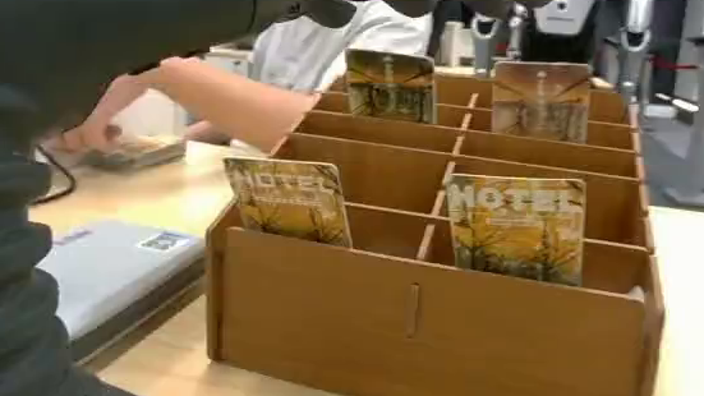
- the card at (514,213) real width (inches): 2.1
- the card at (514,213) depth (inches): 8.5
